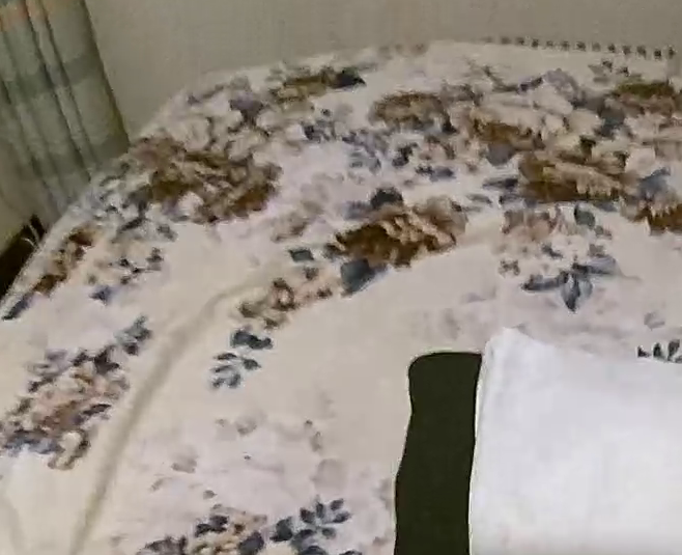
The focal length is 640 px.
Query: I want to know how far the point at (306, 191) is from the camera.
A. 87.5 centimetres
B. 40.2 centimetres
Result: A.
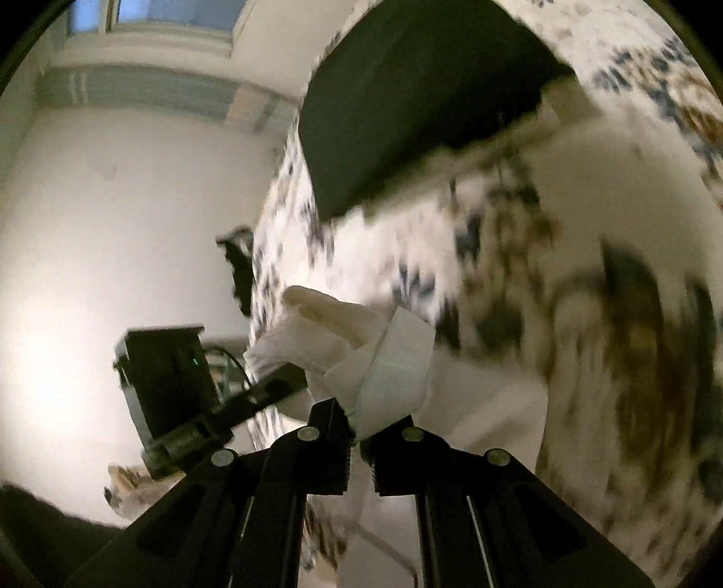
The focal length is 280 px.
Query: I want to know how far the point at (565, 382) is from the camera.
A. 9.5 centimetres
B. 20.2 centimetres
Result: A.
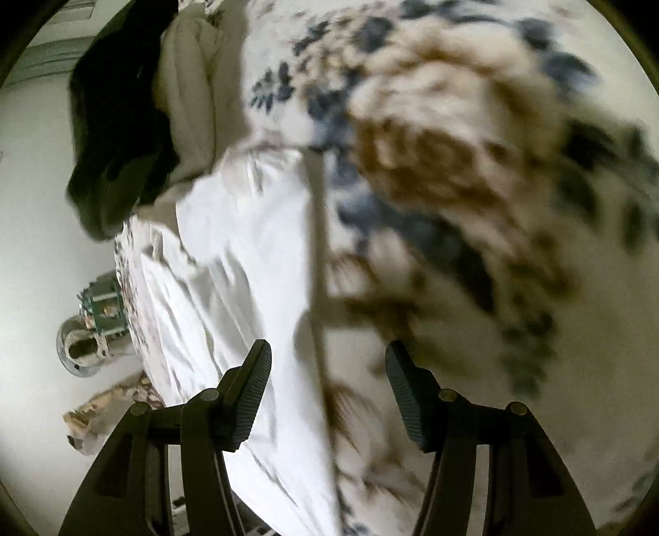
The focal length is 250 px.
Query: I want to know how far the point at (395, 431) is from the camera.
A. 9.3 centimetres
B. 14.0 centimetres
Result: B.
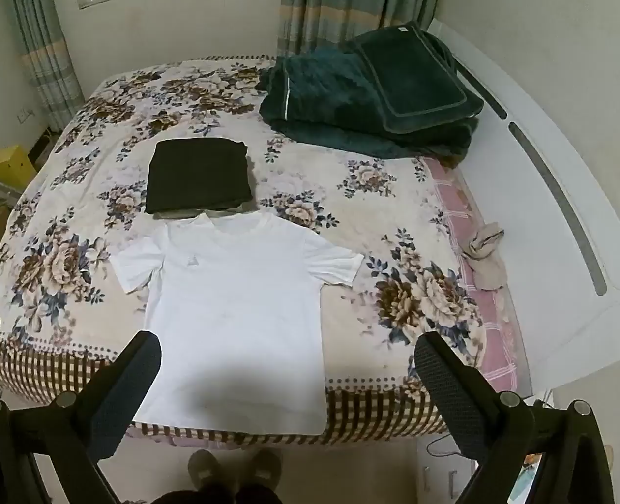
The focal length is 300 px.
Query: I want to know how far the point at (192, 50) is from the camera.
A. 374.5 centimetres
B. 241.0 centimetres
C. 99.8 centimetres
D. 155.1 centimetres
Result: D.
